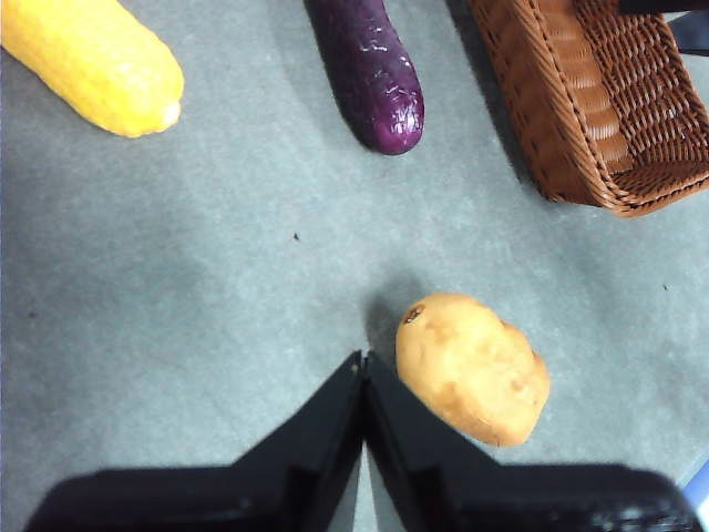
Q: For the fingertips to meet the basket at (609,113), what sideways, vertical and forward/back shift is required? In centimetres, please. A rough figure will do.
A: 22 to the right, 4 up, 35 forward
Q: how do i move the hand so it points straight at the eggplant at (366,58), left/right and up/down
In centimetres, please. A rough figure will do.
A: 0 to the right, 8 up
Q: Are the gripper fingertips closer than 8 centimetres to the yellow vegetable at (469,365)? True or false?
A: False.
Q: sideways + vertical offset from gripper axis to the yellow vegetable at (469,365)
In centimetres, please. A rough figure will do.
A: 5 to the right, 5 down
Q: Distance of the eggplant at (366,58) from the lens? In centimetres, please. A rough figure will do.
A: 28
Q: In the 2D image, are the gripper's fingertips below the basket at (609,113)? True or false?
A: True.
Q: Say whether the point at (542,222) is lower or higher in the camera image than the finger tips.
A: Higher.
